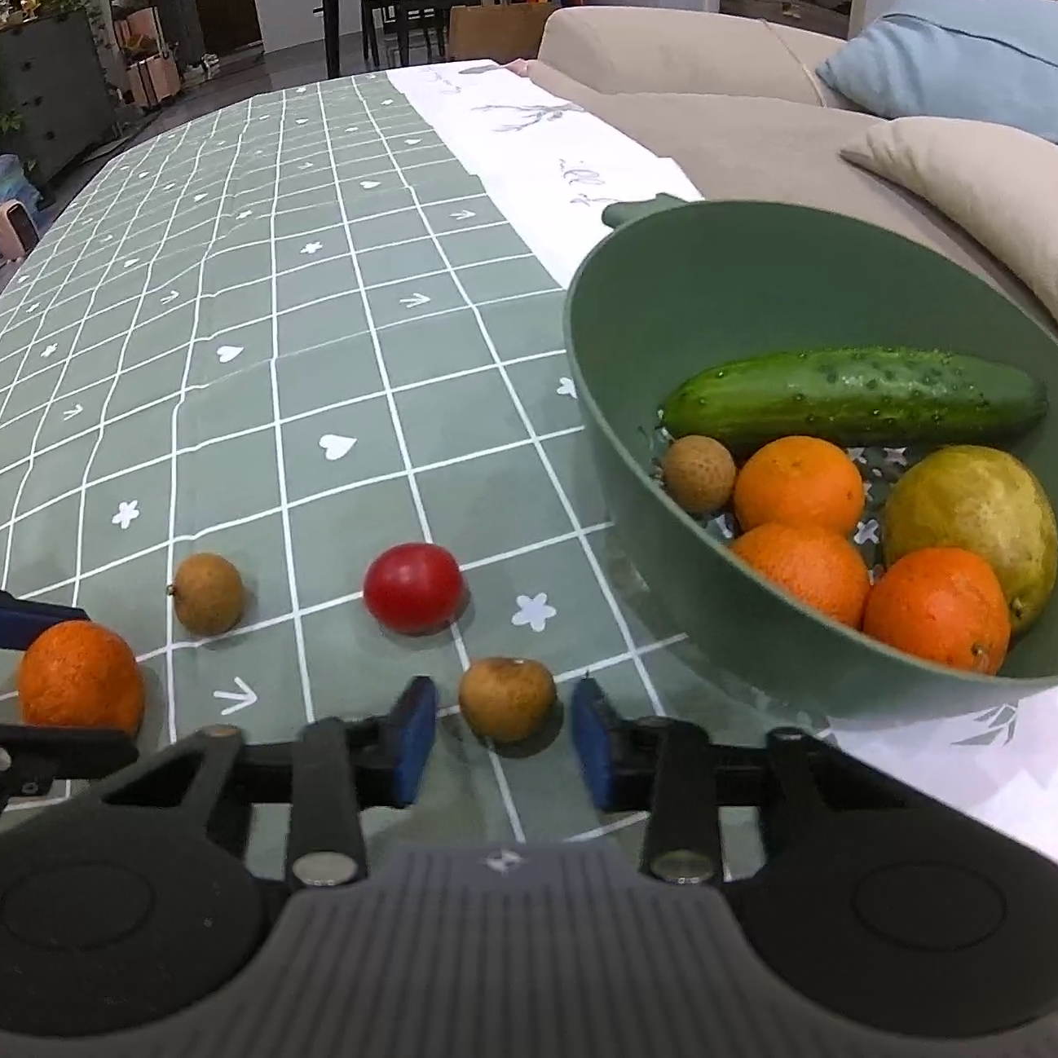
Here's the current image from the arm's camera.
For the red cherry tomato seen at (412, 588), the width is 3.0 cm.
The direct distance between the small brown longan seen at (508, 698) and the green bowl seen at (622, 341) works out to 11.6 cm.
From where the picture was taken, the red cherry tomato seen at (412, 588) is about 17.5 cm away.
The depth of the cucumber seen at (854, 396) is 17.6 cm.
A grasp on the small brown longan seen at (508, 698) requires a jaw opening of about 2.6 cm.
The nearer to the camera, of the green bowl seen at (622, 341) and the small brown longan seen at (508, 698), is the small brown longan.
